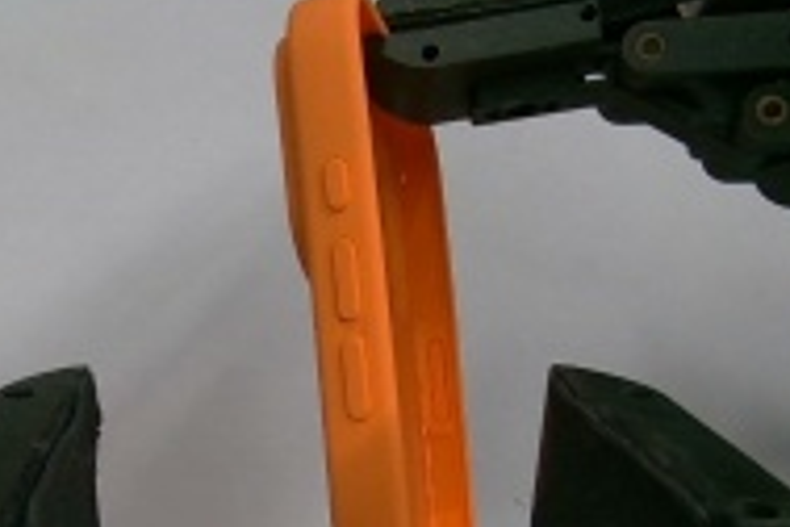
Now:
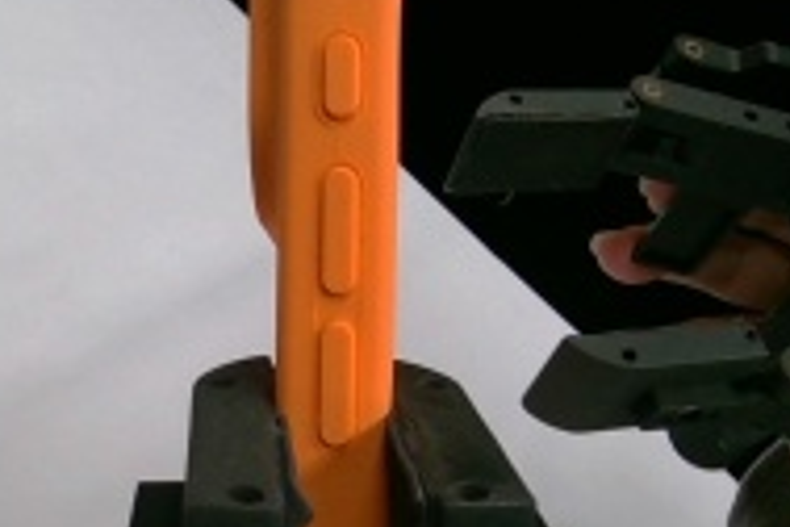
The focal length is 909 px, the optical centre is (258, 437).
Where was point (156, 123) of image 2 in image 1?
[166, 2]
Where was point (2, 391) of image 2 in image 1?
[25, 339]
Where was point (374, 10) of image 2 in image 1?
moved
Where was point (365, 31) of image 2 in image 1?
moved
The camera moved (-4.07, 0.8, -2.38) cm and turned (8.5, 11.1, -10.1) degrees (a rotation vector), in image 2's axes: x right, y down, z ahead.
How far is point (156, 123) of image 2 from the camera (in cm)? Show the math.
In image 1: (166, 2)
Lens distortion: small
Without the rotation = (166, 2) rotated by (-8.5, -11.1, 10.1) degrees = (59, 123)
Disparity in x = 59 − 156 = -97 px
Pixels from centre = 59 − 258 = -199 px
Depth = (focal length × move right − pixels from centre × move ahead) ÷ disparity = (909 × (-4.07) − (-199) × (-2.38)) ÷ (-97) = (-3699.63 − 473.62) ÷ (-97) = -4173.25 ÷ (-97) = 43.0 cm
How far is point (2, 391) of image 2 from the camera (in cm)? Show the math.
In image 1: (25, 339)
Lens distortion: small
Without the rotation = (25, 339) rotated by (-8.5, -11.1, 10.1) degrees = (-161, 414)
Disparity in x = -161 − 2 = -163 px
Pixels from centre = -161 − 258 = -419 px
Depth = (focal length × move right − pixels from centre × move ahead) ÷ disparity = (909 × (-4.07) − (-419) × (-2.38)) ÷ (-163) = (-3699.63 − 997.22) ÷ (-163) = -4696.85 ÷ (-163) = 28.8 cm
